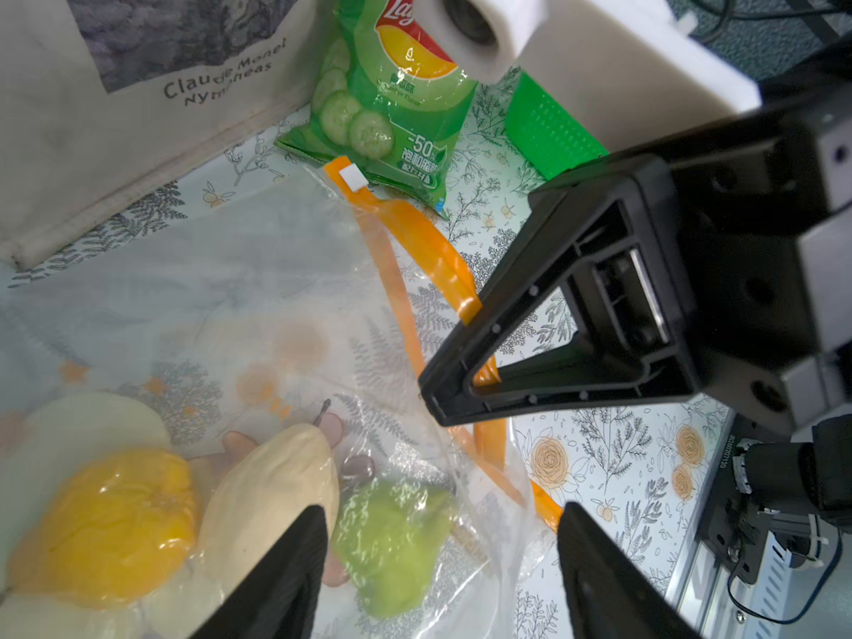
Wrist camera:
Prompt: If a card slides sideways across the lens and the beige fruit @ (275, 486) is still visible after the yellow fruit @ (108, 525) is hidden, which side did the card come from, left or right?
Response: left

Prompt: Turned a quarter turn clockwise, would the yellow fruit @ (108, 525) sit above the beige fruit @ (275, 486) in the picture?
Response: yes

